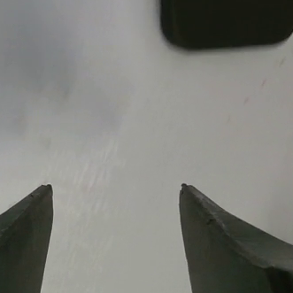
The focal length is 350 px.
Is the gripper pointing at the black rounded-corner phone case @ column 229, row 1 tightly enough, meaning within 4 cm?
no

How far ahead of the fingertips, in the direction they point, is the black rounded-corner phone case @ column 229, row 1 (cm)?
8.2

